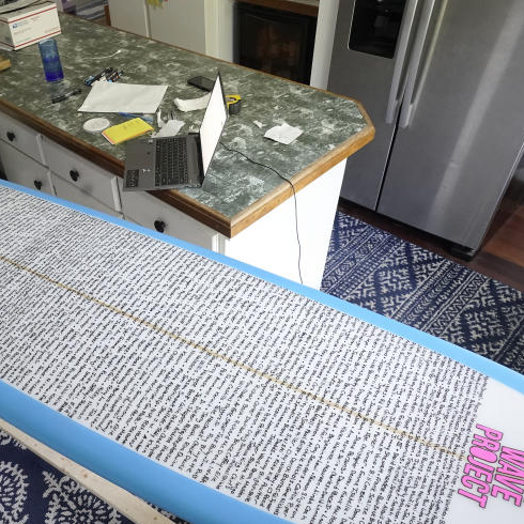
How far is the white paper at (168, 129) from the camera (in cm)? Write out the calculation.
Edge pixels: (155, 136), (185, 123)
True size: about 12.0 cm
Size in the image = sqrt((185 - 155)^2 + (136 - 123)^2) = 33 px
Focal length: about 500 px
Distance from the camera = focal length * true size / size in the image = 500 * 12.0 / 33 = 181.8 cm
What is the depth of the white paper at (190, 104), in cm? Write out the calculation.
Edge pixels: (174, 104), (209, 99)
True size: about 14.1 cm
Size in the image = sqrt((209 - 174)^2 + (104 - 99)^2) = 35 px
Distance from the camera = focal length * true size / size in the image = 500 * 14.1 / 35 = 201.4 cm
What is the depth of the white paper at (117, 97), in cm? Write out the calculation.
Edge pixels: (86, 97), (162, 101)
True size: about 31.2 cm
Size in the image = sqrt((162 - 86)^2 + (101 - 97)^2) = 76 px
Distance from the camera = focal length * true size / size in the image = 500 * 31.2 / 76 = 205.3 cm
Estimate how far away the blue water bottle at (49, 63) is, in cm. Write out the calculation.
Edge pixels: (46, 39), (56, 83)
True size: about 19.2 cm
Size in the image = sqrt((56 - 46)^2 + (83 - 39)^2) = 45 px
Distance from the camera = focal length * true size / size in the image = 500 * 19.2 / 45 = 213.3 cm
